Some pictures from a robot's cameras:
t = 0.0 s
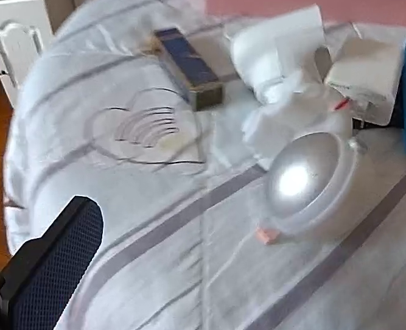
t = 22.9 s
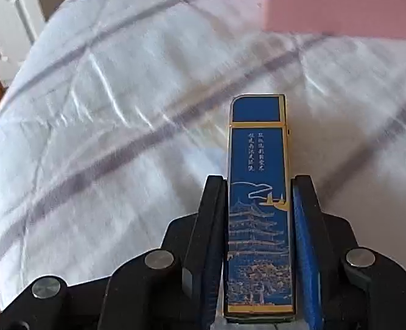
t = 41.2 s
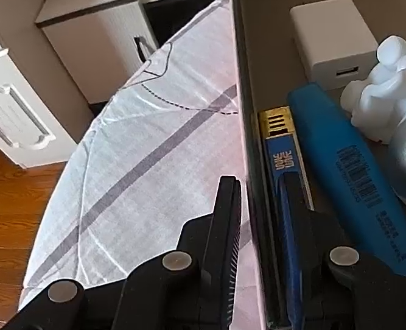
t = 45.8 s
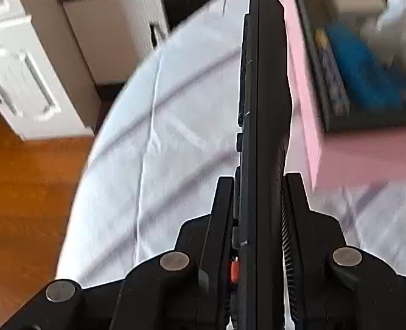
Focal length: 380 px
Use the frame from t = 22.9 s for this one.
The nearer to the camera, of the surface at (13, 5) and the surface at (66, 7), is the surface at (66, 7).
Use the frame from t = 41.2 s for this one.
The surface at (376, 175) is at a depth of 13.8 centimetres.
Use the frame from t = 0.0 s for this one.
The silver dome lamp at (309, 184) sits 13.2 centimetres from the camera.
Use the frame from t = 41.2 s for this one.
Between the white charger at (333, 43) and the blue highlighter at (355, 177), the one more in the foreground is the blue highlighter.
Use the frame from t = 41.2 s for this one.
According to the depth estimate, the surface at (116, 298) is 7.9 centimetres from the camera.
